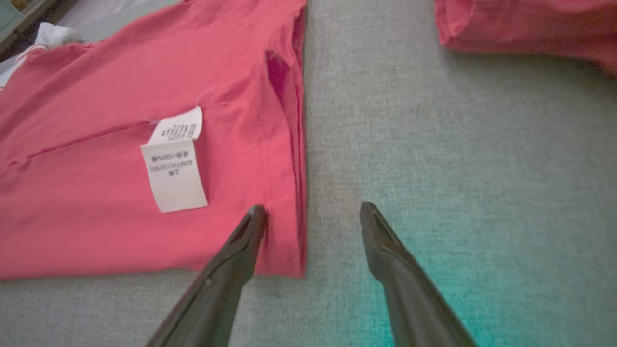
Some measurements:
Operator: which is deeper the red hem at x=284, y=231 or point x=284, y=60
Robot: Point x=284, y=60 is further.
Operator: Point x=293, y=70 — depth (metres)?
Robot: Roughly 0.135 metres from the viewpoint.
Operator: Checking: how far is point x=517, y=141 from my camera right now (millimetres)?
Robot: Roughly 103 millimetres from the viewpoint.
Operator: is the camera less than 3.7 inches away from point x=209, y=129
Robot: no
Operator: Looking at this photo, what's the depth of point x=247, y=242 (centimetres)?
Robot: Roughly 8.5 centimetres.
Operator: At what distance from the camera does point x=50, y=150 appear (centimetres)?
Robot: Somewhere near 16.0 centimetres.
